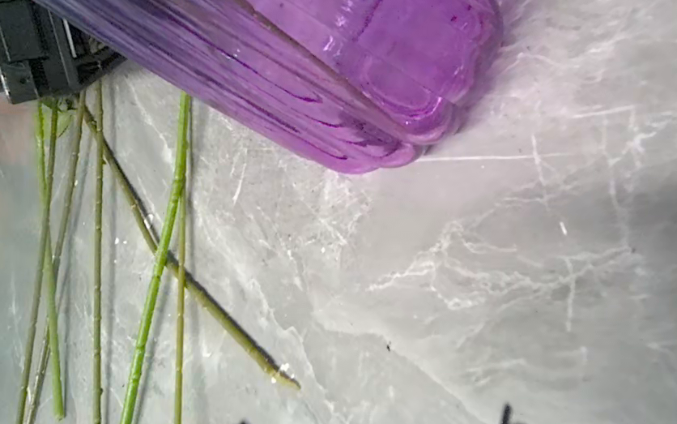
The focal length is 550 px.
Q1. camera distance: the point at (236, 261) less than the point at (108, 416)? (yes/no)
A1. yes

Q2. Could you work out the distance between the point at (236, 261) and the point at (223, 106) in cm?
A2. 12.7

Q3. Can you estimate how far the point at (175, 47) is from the point at (108, 416) in cm?
A3. 26.2

